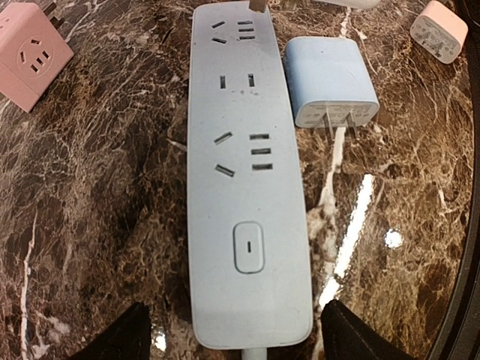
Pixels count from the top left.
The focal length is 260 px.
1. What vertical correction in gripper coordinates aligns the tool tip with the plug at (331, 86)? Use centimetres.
up 8.3
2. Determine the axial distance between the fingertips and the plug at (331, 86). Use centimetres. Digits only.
5.2
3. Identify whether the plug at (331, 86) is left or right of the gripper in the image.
right
